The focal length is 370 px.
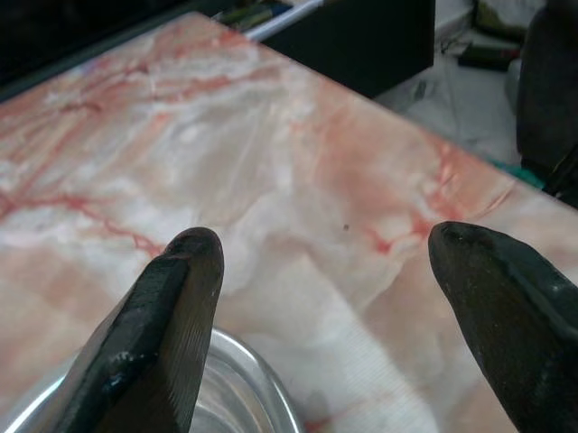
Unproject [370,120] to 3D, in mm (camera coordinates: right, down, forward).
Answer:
(59, -69, 268)

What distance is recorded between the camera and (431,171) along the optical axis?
0.718ft

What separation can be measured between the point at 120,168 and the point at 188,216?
0.114m

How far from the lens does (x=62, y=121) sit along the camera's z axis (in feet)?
1.457

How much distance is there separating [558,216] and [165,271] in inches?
7.39

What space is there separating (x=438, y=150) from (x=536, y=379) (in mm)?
188

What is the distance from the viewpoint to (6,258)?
283 millimetres

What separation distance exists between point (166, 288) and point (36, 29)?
3.792ft

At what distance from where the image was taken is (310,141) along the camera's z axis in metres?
0.272

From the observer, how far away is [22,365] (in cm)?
20.9

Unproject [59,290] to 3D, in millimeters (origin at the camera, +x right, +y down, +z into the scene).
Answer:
(-153, 50, 242)

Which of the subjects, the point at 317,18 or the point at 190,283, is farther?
the point at 317,18

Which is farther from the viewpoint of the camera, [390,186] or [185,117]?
[185,117]

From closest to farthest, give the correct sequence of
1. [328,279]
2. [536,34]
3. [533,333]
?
1. [533,333]
2. [328,279]
3. [536,34]

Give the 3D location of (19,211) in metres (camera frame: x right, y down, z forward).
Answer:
(-0.242, -0.002, 0.325)

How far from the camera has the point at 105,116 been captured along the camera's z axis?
413 mm

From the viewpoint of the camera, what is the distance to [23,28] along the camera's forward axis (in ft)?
2.971

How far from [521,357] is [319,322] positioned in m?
0.116

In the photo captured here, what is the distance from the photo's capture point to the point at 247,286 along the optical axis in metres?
0.201

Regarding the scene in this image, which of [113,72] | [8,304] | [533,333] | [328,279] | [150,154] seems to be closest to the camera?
[533,333]

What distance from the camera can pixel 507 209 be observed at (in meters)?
0.187

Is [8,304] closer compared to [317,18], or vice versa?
[8,304]

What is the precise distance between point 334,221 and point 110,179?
0.695ft
